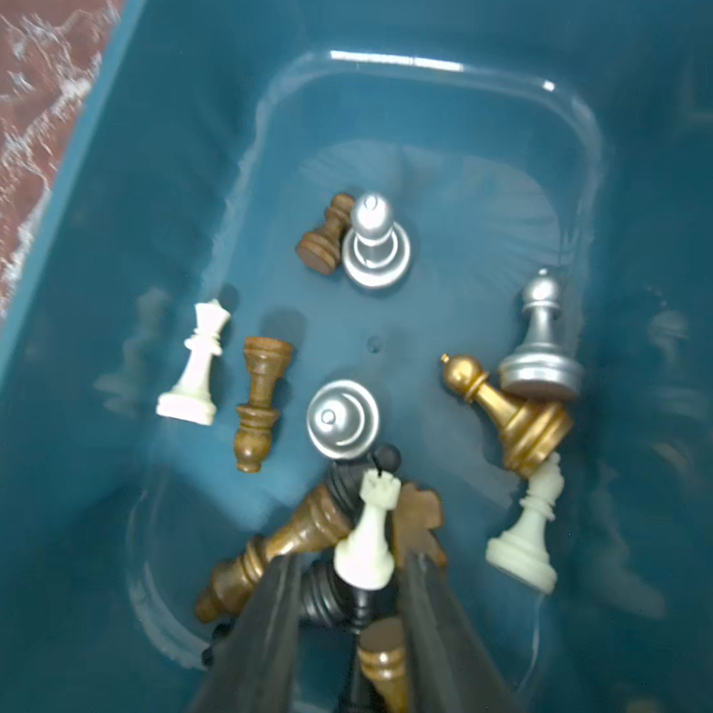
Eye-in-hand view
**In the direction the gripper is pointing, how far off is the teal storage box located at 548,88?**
Something like 12.3 centimetres.

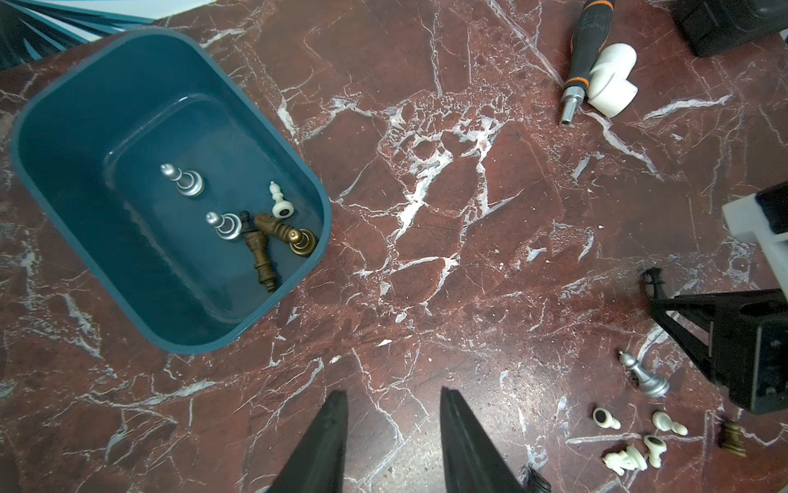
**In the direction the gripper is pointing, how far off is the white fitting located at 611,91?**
Something like 27.8 centimetres.

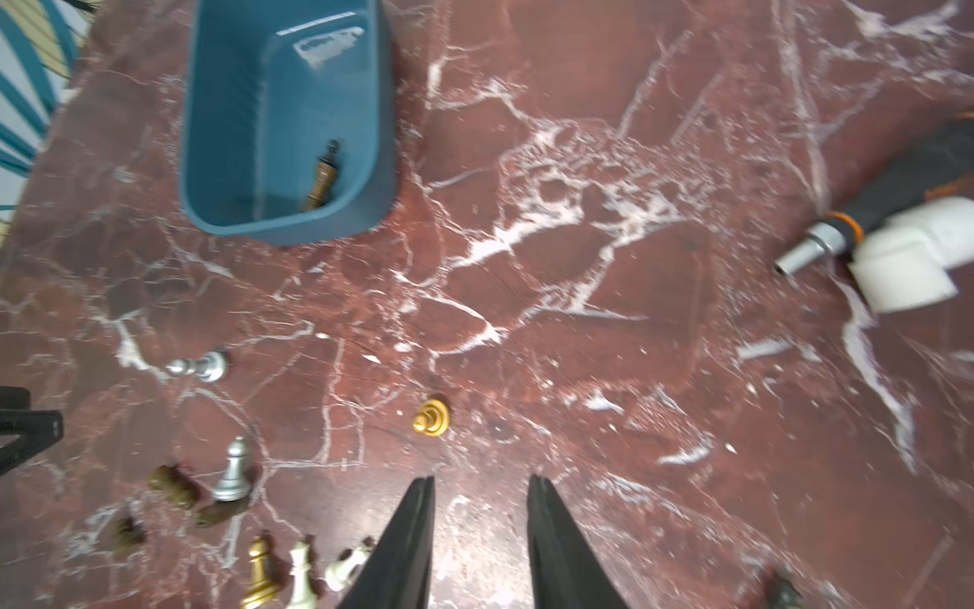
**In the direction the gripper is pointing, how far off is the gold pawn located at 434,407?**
Something like 13.6 centimetres.

